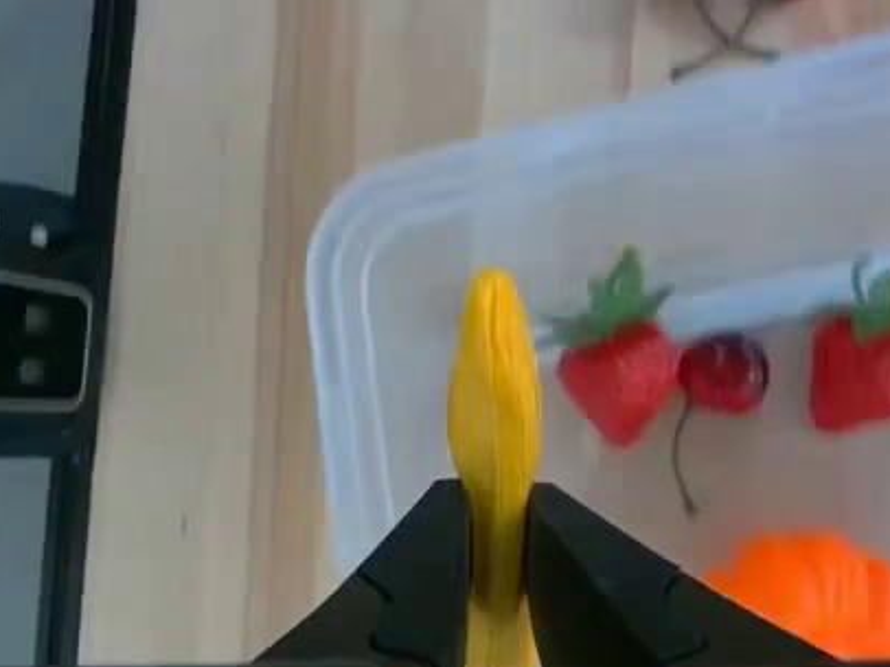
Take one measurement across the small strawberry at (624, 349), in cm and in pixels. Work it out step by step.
Real span ≈ 3.3 cm
Edge pixels: (587, 307), (670, 401)
Span in pixels = √((670 - 587)² + (401 - 307)²) = 125 px
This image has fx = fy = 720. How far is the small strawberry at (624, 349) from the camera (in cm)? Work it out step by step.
Depth = focal length × real span / span in pixels = 720 × 3.3 / 125 = 19.0 cm
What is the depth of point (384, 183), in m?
0.17
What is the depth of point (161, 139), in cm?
26.7
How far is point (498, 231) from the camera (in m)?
0.23
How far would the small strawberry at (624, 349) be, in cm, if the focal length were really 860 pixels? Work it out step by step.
Depth = focal length × real span / span in pixels = 860 × 3.3 / 125 = 22.7 cm
